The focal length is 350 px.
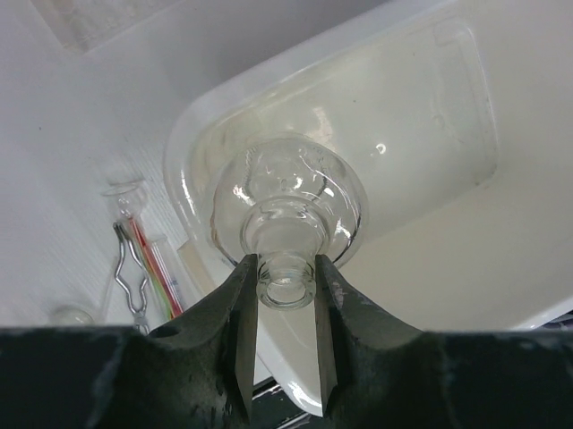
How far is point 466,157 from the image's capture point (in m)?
0.394

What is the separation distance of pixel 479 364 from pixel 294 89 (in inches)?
13.24

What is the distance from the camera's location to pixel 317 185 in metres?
0.178

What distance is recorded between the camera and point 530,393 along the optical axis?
3.0cm

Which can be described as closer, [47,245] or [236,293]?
[236,293]

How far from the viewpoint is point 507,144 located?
0.390 m

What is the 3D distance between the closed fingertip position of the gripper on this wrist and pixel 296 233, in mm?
17

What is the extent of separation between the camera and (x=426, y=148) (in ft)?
1.256

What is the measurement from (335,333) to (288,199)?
0.103m

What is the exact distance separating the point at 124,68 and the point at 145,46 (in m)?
0.027

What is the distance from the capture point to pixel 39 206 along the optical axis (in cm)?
33.5

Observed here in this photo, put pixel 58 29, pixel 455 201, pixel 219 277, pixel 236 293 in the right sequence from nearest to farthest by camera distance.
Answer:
pixel 236 293
pixel 219 277
pixel 58 29
pixel 455 201

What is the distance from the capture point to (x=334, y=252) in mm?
174

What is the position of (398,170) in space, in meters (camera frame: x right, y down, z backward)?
(0.118, -0.048, -0.385)

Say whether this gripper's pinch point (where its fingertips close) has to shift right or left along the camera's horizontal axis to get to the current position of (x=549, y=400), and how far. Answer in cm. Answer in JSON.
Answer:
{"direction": "right", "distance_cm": 2.4}

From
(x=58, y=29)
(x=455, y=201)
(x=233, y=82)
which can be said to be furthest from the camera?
(x=455, y=201)

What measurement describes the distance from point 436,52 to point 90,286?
1.423ft

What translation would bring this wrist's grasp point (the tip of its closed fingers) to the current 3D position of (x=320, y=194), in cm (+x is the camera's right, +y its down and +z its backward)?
(1.7, -2.9, -2.7)

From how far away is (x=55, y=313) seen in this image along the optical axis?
37.0cm

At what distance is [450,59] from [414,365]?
0.393m

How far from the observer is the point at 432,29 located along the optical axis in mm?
344

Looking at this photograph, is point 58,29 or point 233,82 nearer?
point 233,82

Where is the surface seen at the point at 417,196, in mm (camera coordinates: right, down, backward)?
(144, -20, -399)

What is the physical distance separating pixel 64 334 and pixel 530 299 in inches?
11.70

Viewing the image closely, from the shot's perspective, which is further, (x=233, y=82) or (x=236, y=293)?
(x=233, y=82)

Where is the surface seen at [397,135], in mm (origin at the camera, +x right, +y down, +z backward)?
(112, -84, -372)

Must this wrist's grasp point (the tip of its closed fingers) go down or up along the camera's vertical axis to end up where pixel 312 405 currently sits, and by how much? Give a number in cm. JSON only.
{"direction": "down", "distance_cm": 10.6}
